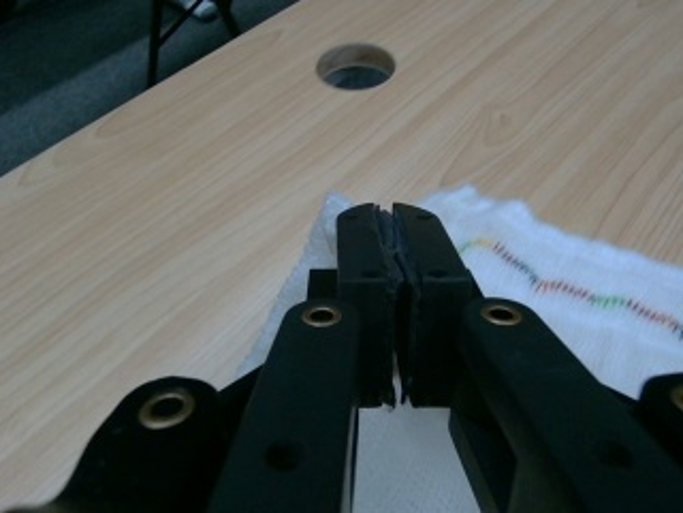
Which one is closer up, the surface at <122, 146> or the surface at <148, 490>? The surface at <148, 490>.
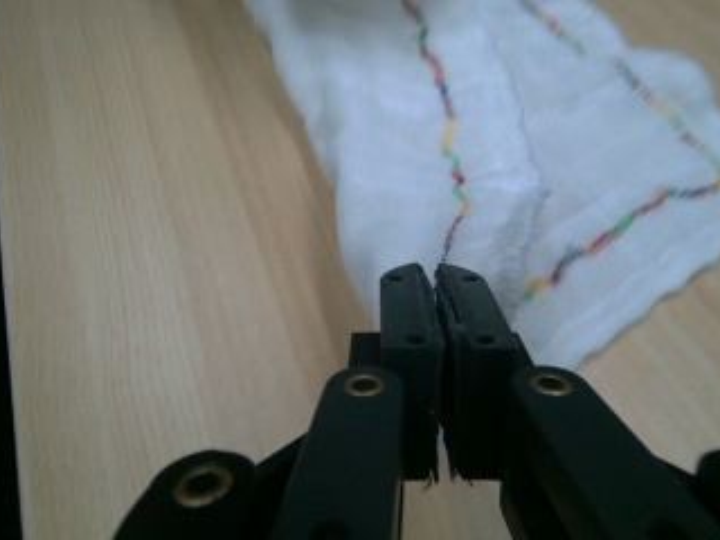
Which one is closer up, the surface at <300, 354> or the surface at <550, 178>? The surface at <300, 354>.
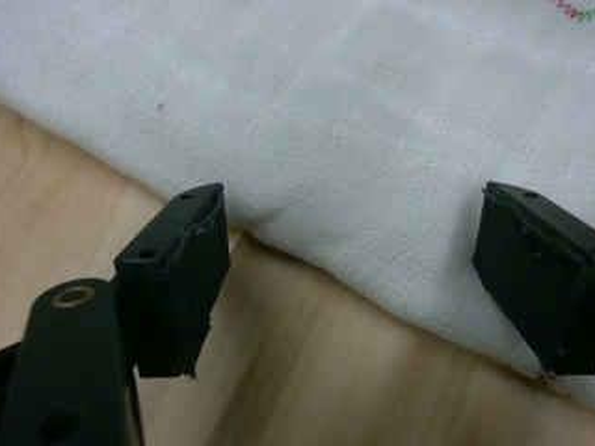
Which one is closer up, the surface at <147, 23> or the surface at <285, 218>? The surface at <285, 218>.
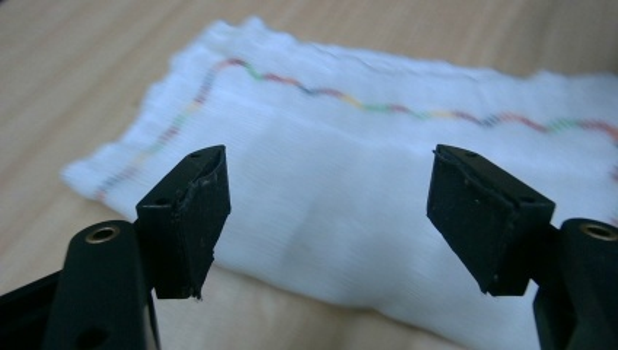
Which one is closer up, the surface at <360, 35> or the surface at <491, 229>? The surface at <491, 229>.
